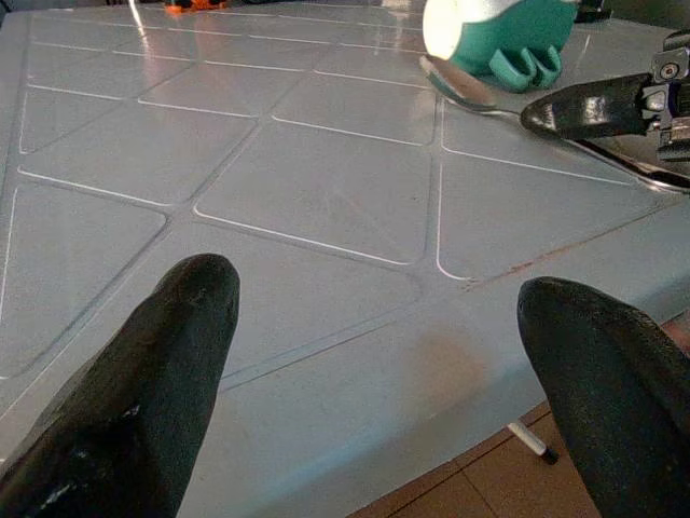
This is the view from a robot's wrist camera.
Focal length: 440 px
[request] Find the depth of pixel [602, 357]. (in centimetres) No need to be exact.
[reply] I'd say 7 centimetres.
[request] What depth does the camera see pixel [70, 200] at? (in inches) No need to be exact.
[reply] That's 8 inches.
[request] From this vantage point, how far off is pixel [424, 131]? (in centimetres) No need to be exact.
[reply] About 27 centimetres.
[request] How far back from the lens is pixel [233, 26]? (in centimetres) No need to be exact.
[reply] 52 centimetres from the camera.
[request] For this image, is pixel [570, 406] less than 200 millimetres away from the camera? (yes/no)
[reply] yes
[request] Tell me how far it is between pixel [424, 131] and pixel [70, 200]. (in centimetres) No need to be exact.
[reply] It comes to 20 centimetres.
